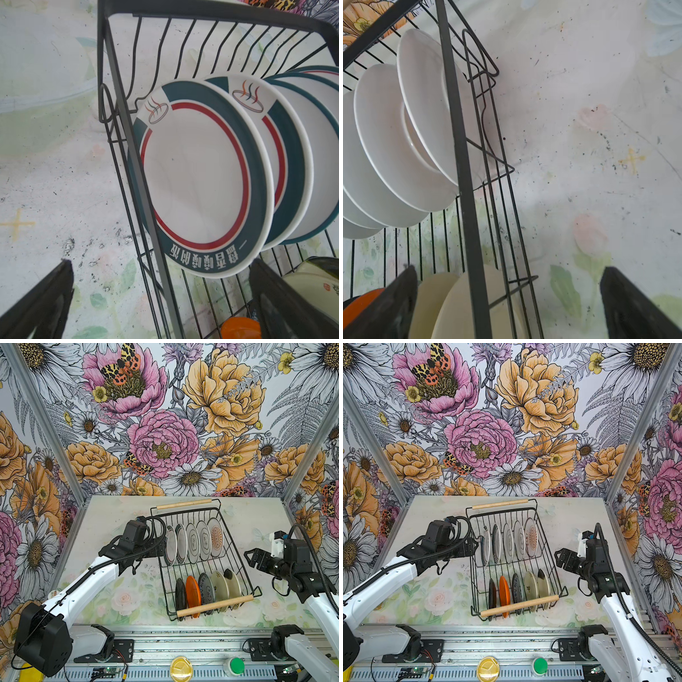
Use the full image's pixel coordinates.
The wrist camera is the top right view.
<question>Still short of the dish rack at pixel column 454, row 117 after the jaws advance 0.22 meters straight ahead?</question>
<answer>No.</answer>
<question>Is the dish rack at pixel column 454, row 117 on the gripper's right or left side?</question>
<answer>Going by the photo, left.</answer>
